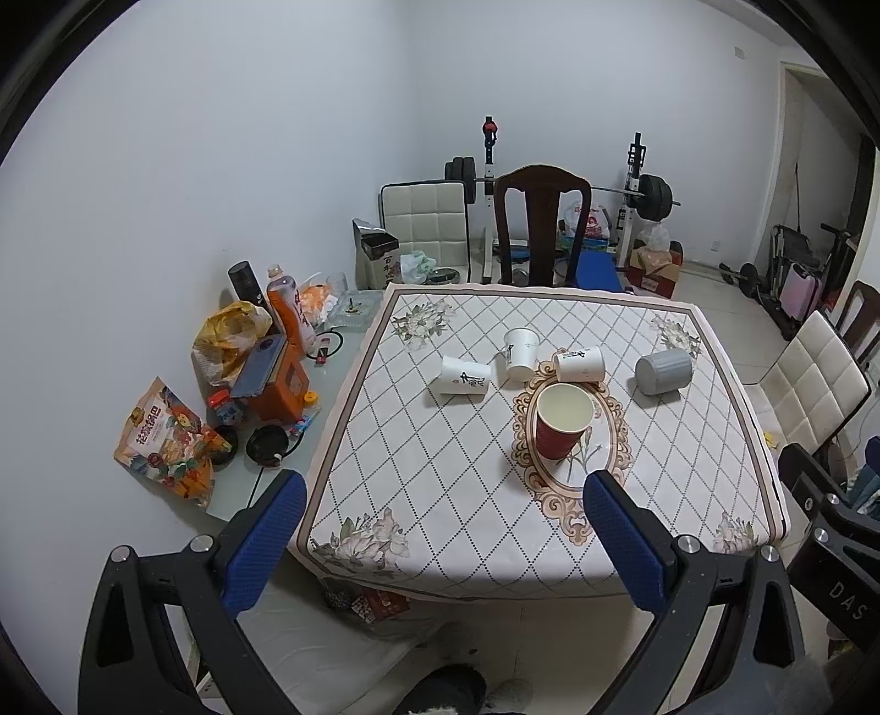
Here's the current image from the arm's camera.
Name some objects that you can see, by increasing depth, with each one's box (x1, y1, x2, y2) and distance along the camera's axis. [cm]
1. colorful snack bag: [114, 378, 231, 508]; 43.3 cm
2. red paper cup: [535, 383, 594, 460]; 47.1 cm
3. gray cup: [635, 348, 693, 395]; 55.0 cm
4. orange box: [248, 343, 309, 424]; 57.5 cm
5. yellow plastic bag: [192, 301, 272, 387]; 57.7 cm
6. white paper cup: [437, 356, 491, 394]; 60.6 cm
7. white paper cup: [553, 346, 606, 383]; 60.6 cm
8. white paper cup: [505, 327, 540, 382]; 63.3 cm
9. orange bottle: [266, 265, 316, 356]; 64.7 cm
10. dark wooden chair: [494, 165, 591, 287]; 121.7 cm
11. cardboard box: [353, 219, 403, 290]; 125.9 cm
12. white cushioned chair: [380, 180, 475, 283]; 148.9 cm
13. black barbell: [444, 157, 681, 222]; 166.5 cm
14. cardboard box: [626, 241, 683, 299]; 199.1 cm

